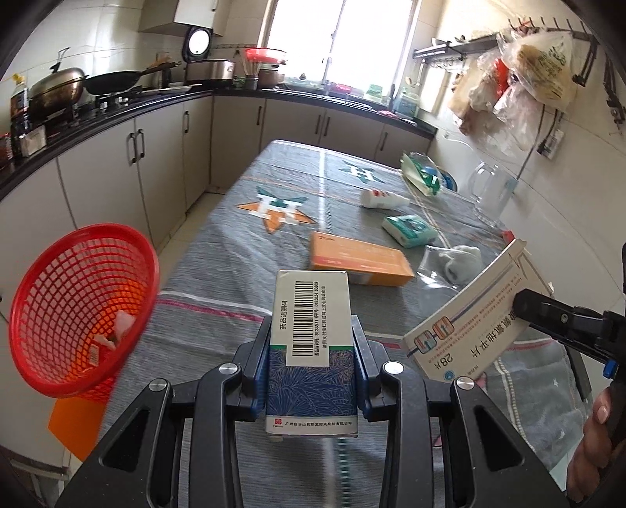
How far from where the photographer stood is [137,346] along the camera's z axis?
0.136 m

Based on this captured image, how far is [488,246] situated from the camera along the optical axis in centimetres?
40.2

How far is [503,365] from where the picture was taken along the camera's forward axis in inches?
7.54

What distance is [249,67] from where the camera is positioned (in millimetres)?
1164

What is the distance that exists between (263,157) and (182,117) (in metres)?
0.926

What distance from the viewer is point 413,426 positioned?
0.167 feet

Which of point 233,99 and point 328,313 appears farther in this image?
point 233,99

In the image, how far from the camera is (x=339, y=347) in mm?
92

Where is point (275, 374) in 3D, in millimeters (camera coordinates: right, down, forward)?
(-14, 45, 85)

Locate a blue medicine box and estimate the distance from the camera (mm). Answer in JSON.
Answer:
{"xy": [310, 351], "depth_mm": 91}

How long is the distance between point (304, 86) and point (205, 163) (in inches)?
38.81

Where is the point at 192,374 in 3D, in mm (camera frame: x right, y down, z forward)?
(-81, 78, 137)

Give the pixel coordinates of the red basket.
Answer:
(81, 308)

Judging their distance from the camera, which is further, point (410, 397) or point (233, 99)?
point (233, 99)

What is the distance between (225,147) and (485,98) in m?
1.545

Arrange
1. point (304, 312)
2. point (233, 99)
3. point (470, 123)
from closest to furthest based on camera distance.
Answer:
point (304, 312) → point (470, 123) → point (233, 99)

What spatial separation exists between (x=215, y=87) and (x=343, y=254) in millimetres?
1570

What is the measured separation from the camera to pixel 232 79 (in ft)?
3.938

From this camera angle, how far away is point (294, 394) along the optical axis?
0.080 m
